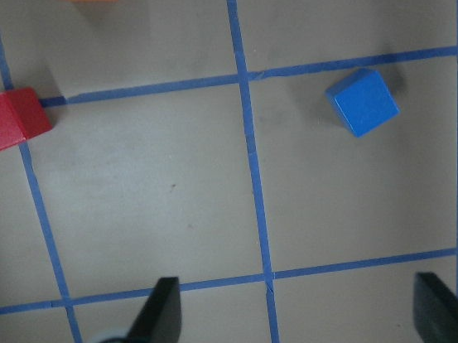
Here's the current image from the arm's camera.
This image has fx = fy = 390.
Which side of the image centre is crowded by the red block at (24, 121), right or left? left
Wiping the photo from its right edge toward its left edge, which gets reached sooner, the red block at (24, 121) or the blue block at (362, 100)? the blue block
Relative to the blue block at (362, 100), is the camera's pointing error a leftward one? yes
